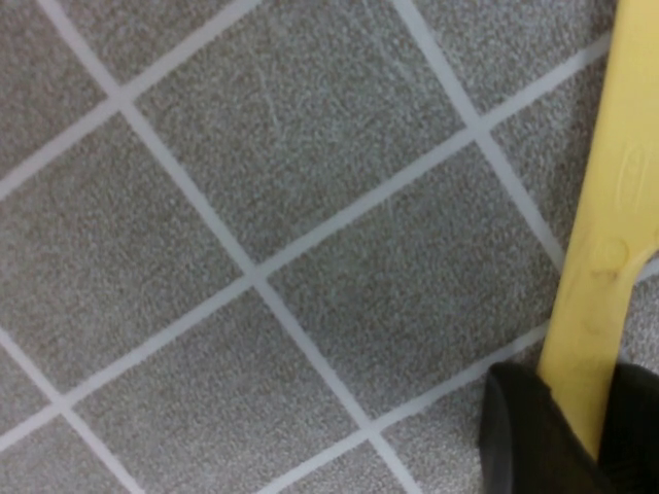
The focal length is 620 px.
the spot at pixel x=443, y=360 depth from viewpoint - 127 millimeters.
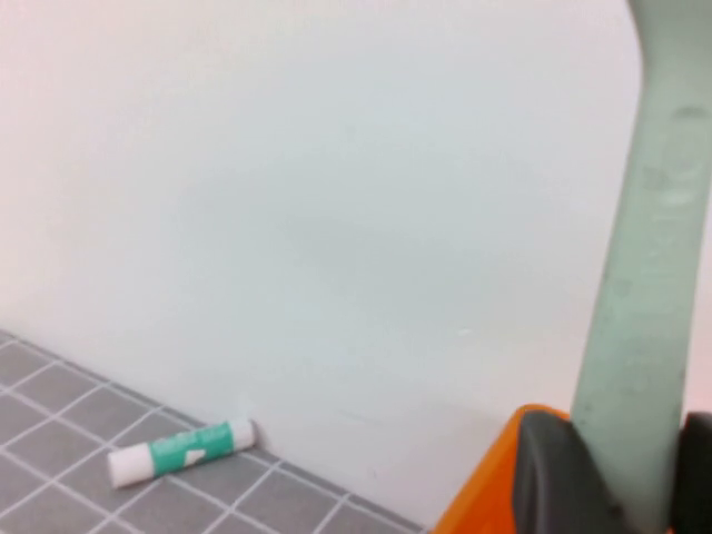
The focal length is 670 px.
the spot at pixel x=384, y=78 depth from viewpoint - 305 millimeters.
